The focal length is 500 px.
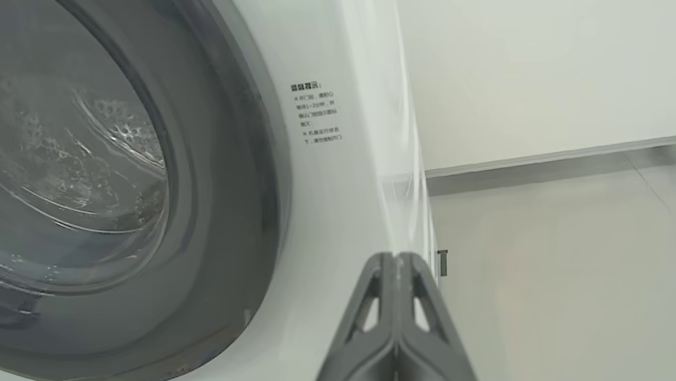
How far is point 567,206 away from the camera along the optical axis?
992mm

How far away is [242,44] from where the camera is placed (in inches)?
12.79

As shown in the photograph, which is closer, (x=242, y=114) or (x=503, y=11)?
(x=242, y=114)

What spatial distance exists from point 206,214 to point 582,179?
0.93 metres

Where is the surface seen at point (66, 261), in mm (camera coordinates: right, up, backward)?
(-259, -69, -495)

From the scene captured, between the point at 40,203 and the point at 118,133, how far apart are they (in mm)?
119

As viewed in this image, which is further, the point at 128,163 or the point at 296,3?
the point at 128,163

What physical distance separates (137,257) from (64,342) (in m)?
0.11

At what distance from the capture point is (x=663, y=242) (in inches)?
32.20

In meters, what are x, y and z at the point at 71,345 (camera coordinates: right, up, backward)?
(-0.243, -0.141, -0.461)

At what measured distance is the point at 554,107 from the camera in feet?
3.24

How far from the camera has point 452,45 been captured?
3.158 feet

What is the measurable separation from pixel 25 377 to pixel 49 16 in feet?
1.25

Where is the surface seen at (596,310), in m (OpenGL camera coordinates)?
(0.385, -0.176, -0.713)

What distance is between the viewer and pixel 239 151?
339 mm

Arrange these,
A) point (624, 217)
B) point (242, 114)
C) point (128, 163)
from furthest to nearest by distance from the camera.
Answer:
point (624, 217), point (128, 163), point (242, 114)

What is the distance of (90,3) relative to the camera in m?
0.33

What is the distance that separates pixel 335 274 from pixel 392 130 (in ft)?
0.45

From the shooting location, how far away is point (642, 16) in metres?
0.90

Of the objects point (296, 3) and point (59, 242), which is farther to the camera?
point (59, 242)

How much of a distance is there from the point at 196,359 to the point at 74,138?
8.51 inches

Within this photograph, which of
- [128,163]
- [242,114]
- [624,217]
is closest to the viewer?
[242,114]

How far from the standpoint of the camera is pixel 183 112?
345 millimetres
